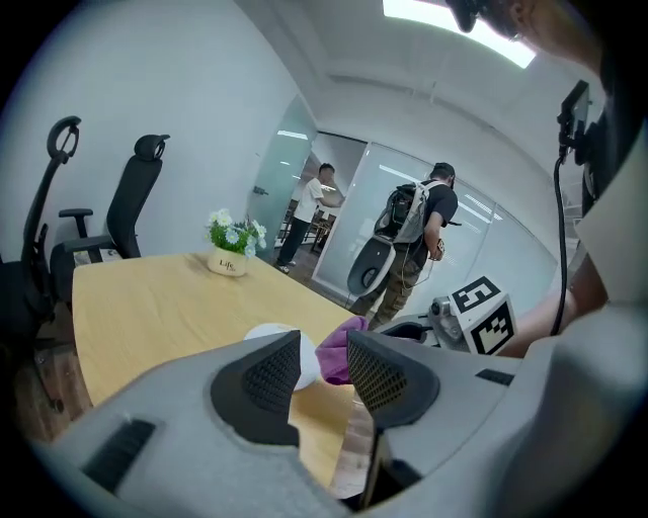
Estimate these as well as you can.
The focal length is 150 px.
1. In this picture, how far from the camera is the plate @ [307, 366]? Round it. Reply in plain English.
The plate @ [307, 366] is at a depth of 26 cm.
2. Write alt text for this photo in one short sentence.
A fisheye view over a gripper shows an office with a wooden table, a potted plant and people near a glass partition.
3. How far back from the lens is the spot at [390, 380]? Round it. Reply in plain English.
Relative to the camera, the spot at [390, 380] sits at a depth of 6 cm.
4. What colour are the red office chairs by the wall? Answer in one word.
Black
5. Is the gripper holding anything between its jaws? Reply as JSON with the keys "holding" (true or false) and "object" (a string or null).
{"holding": false, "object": null}
